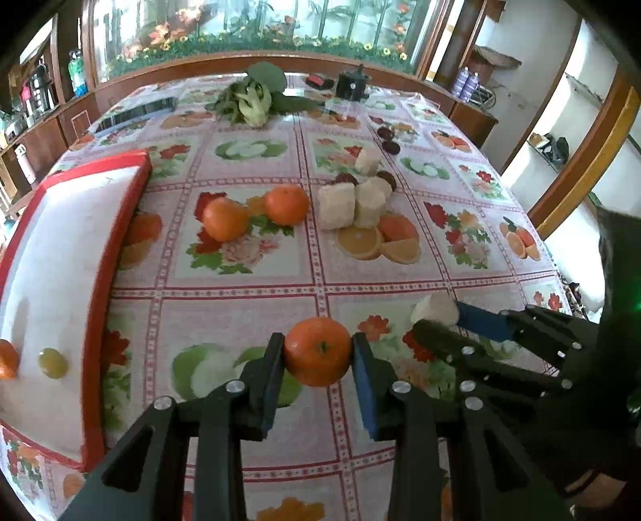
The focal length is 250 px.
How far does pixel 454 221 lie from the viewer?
9.99 inches

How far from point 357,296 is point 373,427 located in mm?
119

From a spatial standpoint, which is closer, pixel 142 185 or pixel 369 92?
pixel 142 185

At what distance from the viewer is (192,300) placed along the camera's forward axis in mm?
157

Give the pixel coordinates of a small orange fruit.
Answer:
[7, 360]

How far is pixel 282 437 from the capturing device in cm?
12.2

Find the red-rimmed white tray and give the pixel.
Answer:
(96, 281)

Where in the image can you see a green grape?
(52, 363)

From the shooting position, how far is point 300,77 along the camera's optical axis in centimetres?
44.6

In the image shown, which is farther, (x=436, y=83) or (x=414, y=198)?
(x=436, y=83)

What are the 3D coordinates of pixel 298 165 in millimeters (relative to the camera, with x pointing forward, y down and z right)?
(249, -121, -20)

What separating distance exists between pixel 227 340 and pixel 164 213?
0.448ft

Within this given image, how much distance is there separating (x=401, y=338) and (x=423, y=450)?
0.412 ft

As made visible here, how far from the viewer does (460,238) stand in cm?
24.0

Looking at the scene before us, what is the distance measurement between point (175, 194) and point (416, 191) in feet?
0.876

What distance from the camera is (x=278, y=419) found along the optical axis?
12.8 centimetres

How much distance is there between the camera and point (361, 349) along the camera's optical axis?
0.333ft

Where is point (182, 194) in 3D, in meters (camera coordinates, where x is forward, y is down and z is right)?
(0.205, -0.079, -0.131)

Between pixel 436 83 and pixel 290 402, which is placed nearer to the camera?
pixel 290 402

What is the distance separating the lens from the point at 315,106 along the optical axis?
344 mm

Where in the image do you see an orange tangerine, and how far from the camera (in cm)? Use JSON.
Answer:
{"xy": [317, 351], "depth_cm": 10.1}

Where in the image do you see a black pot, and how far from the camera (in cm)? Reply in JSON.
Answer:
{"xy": [353, 84], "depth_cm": 37.9}
